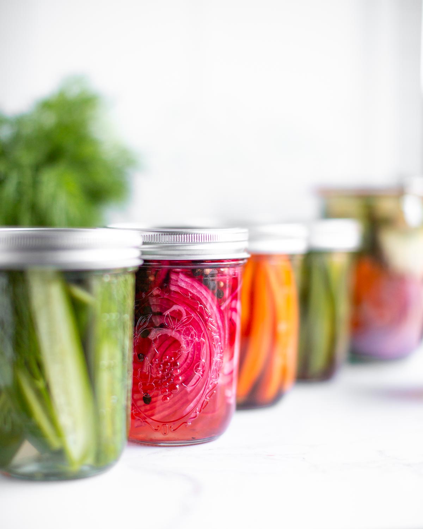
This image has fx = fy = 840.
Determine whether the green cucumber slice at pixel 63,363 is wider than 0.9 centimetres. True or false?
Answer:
True.
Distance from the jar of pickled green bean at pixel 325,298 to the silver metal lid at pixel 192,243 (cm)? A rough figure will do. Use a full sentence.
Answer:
In the real scene, the silver metal lid at pixel 192,243 and the jar of pickled green bean at pixel 325,298 are separated by 18 centimetres, point to point.
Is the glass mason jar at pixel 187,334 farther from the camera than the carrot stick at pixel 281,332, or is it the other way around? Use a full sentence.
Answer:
Looking at the glass mason jar at pixel 187,334 and the carrot stick at pixel 281,332, the one further back is the carrot stick.
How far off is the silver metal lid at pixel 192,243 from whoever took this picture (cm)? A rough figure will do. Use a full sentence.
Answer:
From the lens, the silver metal lid at pixel 192,243 is about 47 centimetres away.
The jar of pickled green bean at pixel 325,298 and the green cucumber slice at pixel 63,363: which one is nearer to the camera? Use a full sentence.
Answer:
From the camera's viewpoint, the closer of the jar of pickled green bean at pixel 325,298 and the green cucumber slice at pixel 63,363 is the green cucumber slice.
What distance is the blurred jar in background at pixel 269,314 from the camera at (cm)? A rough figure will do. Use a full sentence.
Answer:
In this image, the depth of the blurred jar in background at pixel 269,314 is roughly 55 centimetres.
